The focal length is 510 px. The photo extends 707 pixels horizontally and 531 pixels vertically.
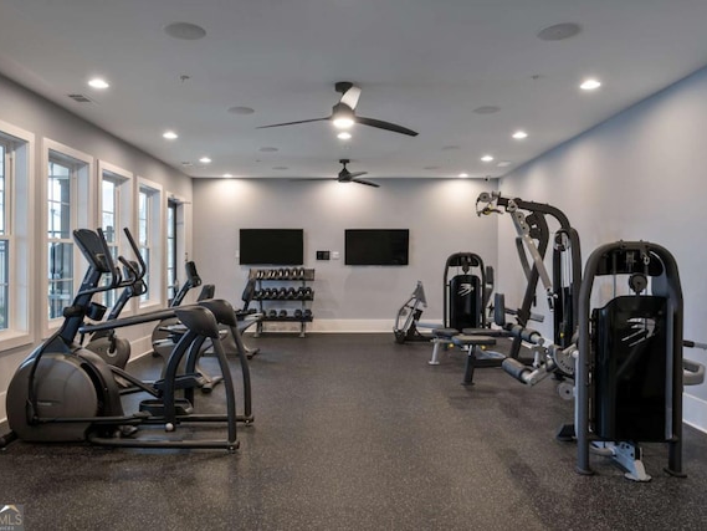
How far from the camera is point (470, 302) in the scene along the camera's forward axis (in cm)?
651

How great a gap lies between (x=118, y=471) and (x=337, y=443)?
1.44 metres

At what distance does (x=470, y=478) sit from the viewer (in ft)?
10.1

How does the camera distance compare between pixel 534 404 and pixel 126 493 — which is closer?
pixel 126 493

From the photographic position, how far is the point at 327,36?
11.5 feet

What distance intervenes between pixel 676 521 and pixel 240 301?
7.70 m

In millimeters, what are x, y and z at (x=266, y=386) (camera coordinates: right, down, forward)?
(-912, 1262, 5285)

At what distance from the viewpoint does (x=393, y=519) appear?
101 inches

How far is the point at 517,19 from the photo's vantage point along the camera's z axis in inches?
128

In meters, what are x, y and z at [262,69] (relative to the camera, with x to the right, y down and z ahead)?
(-0.73, -1.58, 4.07)

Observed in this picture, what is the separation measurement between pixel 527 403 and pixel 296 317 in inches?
190

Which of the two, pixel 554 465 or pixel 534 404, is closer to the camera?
pixel 554 465

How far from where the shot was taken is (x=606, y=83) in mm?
4408

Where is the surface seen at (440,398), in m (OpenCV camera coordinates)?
(0.83, 1.27, 4.87)

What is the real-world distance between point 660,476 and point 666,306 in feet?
3.41

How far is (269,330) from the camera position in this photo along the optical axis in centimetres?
923

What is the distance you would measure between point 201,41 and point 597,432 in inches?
145

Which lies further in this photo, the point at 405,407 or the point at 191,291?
the point at 191,291

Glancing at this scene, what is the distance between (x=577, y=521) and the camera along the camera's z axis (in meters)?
2.57

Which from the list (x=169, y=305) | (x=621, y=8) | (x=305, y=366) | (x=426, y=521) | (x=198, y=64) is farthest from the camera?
(x=169, y=305)

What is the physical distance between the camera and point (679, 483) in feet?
9.96

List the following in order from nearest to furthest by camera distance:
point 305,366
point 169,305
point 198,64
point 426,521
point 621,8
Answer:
point 426,521, point 621,8, point 198,64, point 305,366, point 169,305

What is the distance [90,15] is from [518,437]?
13.5 ft
